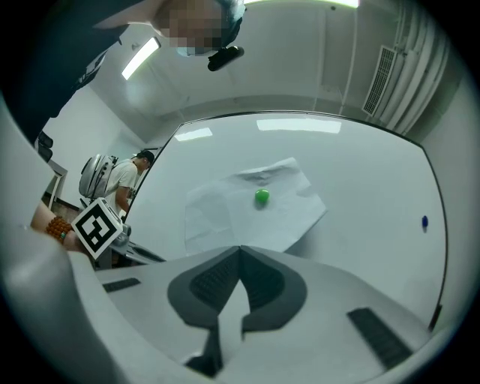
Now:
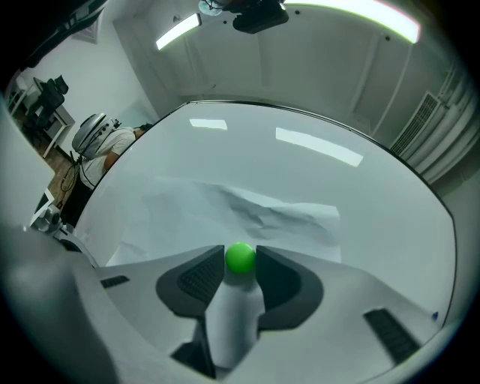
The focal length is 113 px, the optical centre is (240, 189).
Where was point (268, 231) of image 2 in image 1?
[267, 182]
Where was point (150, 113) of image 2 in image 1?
[134, 140]
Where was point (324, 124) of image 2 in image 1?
[287, 117]
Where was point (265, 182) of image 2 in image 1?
[259, 162]
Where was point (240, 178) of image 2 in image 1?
[246, 164]
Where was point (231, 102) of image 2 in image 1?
[218, 117]
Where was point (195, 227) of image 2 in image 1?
[231, 194]
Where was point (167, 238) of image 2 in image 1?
[217, 206]
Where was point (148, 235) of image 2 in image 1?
[203, 211]
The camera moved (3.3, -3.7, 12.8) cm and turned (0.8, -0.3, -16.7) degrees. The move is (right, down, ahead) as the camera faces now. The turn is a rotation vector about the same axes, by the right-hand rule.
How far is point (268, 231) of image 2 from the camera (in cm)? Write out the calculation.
In image 1: (267, 182)
Lens distortion: small
With the camera's turn undone = (267, 182) rotated by (-0.8, 0.3, 16.7) degrees = (268, 192)
Disparity in y = 192 - 231 = -39 px
Pixels from centre = 192 - 189 = 3 px
Depth = (focal length · move down - pixels from centre · move ahead) / disparity = (113 · (-3.7) - 3 · 12.8) / (-39) = (-418.1 - 38.4) / (-39) = -456.5 / (-39) = 11.7 cm
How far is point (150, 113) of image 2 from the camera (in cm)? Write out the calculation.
In image 1: (134, 140)
Lens distortion: too large to triangulate
Depth ≈ 193.3 cm
